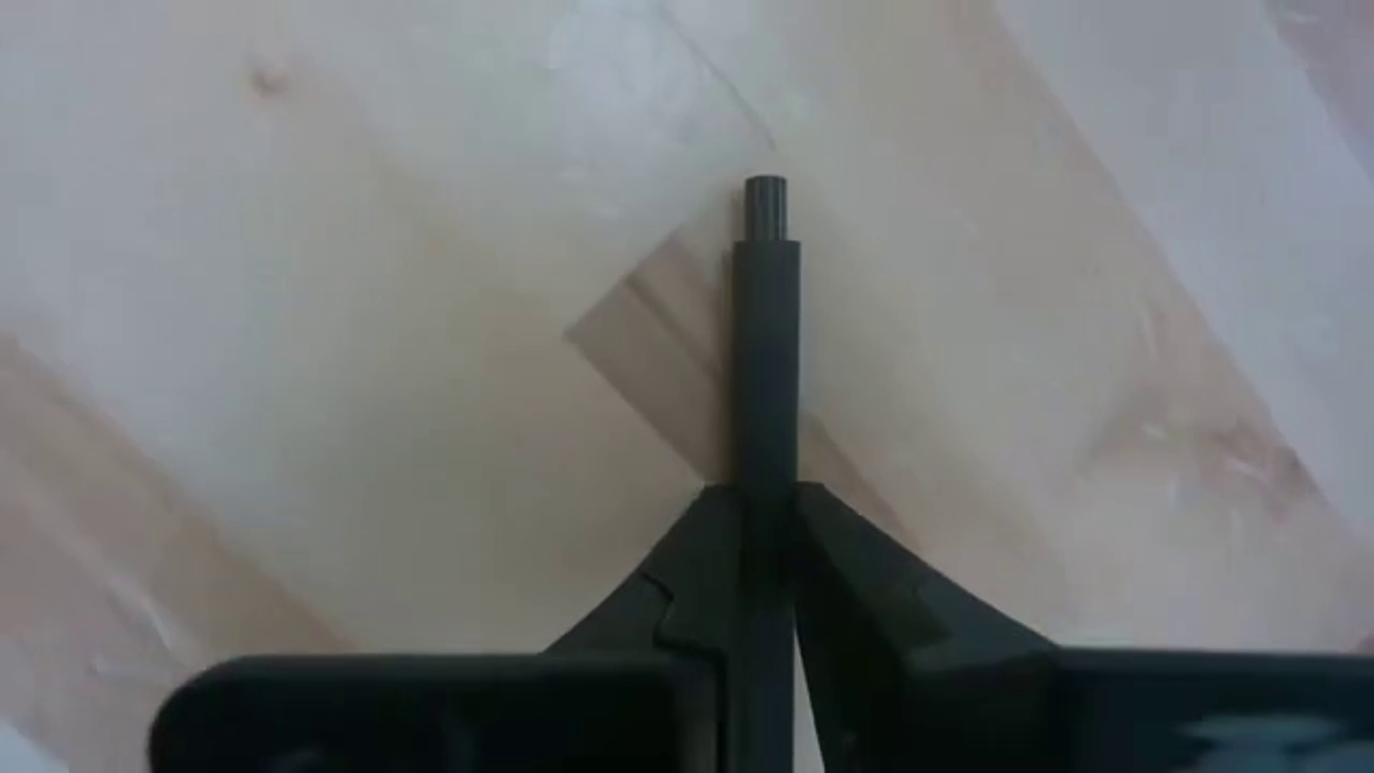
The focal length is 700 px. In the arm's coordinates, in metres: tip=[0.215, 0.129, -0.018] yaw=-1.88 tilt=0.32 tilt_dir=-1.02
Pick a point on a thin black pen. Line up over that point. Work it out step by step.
Thin black pen: at (767, 355)
Spot straight below the gripper: (756, 510)
Error right in the image: about 0.000 m
Error up in the image: about 0.024 m
Image right, in the arm's axes = (cos(yaw), sin(yaw)) = (cos(-1.88), sin(-1.88)) = (-0.304, -0.953)
Image up, in the arm's axes = (-sin(yaw), cos(yaw)) = (0.953, -0.304)
Move = error right * image right + error up * image up = 0.000 * (-0.304, -0.953) + 0.024 * (0.953, -0.304) = (0.023, -0.007) m
Goal = tip + move = (0.215, 0.129) + (0.023, -0.007) = (0.238, 0.122) m
Length of the move = sqrt(0.023^2 + (-0.007)^2) = 0.024 m
Already lined up (within 0.02 m)? 0.024 >= 0.02, so no
